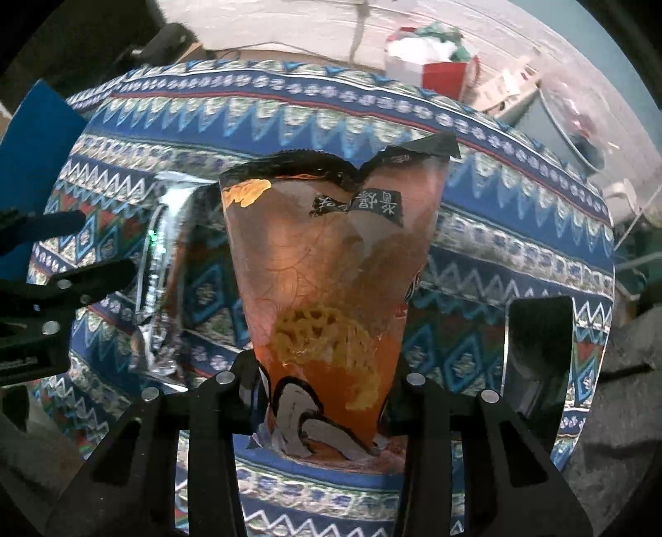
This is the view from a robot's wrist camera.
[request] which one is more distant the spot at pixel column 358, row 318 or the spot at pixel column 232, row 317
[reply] The spot at pixel column 232, row 317
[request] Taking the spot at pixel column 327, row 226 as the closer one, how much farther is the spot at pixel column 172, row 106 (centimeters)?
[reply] 10.1 cm
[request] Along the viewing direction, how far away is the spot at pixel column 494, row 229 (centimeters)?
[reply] 15.1 cm
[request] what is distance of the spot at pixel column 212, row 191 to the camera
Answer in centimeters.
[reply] 16.5 cm
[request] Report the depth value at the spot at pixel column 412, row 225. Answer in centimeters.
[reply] 6.6 cm
